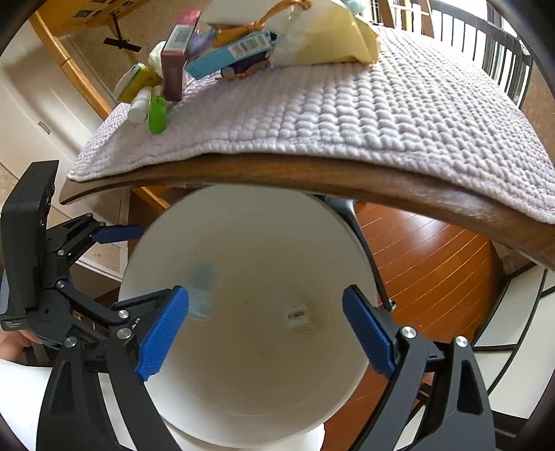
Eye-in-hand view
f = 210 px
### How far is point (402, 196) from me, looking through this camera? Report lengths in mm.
92 mm or so.

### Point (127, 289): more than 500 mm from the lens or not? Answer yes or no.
no

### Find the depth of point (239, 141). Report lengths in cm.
Its depth is about 13.0 cm.

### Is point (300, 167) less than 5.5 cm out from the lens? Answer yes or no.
no

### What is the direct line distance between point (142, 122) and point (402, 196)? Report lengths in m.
I get 0.279 m.

